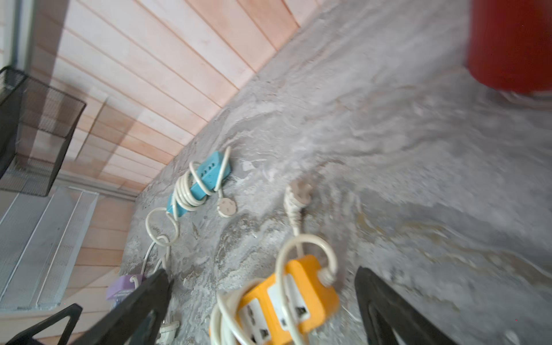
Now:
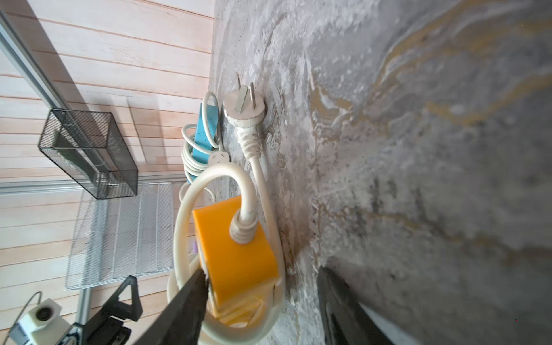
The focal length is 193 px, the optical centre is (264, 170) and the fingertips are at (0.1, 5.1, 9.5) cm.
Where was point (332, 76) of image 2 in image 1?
[374, 214]
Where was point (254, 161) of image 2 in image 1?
[297, 229]
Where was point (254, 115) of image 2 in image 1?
[305, 201]
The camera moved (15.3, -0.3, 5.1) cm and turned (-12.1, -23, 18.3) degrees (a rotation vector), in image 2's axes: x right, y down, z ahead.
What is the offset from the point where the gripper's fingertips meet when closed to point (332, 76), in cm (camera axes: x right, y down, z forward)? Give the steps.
Same point in image 1: (374, 214)
Lens distortion: small
With the camera's turn undone = (374, 214) rotated by (12.1, 23, -18.3) degrees = (520, 114)
Shift in x = 520 - 332 = 188 px
Pixels from centre = 520 - 264 = 256 px
Depth = (focal length * move right - pixels from centre * move ahead) / shift = (193 * 15.3 - 256 * 5.1) / 188 = (2952.9 - 1305.6) / 188 = 1647.3 / 188 = 8.8 cm
Right of the camera ≈ 3.1 cm
Down from the camera ≈ -4.0 cm
Offset = (right, down, depth) - fingertips = (3.1, -4.0, 8.8) - (0.1, 5.1, 9.5) = (3.0, -9.1, -0.7) cm
Between the fingers? no
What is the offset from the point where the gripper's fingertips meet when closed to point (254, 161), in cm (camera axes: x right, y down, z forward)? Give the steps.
Same point in image 1: (297, 229)
Lens distortion: small
With the camera's turn undone = (297, 229) rotated by (12.1, 23, -18.3) degrees = (398, 165)
Shift in x = 398 - 254 = 144 px
Pixels from centre = 398 - 264 = 134 px
Depth = (focal length * move right - pixels from centre * move ahead) / shift = (193 * 15.3 - 134 * 5.1) / 144 = (2952.9 - 683.4) / 144 = 2269.5 / 144 = 15.8 cm
Right of the camera = (x - centre x) * depth / focal length = (254 - 264) * 15.8 / 193 = -0.8 cm
Down from the camera = (y - centre y) * depth / focal length = (161 - 170) * 15.8 / 193 = -0.7 cm
Offset = (right, down, depth) - fingertips = (-0.8, -0.7, 15.8) - (0.1, 5.1, 9.5) = (-0.9, -5.8, 6.3) cm
Between the fingers? no
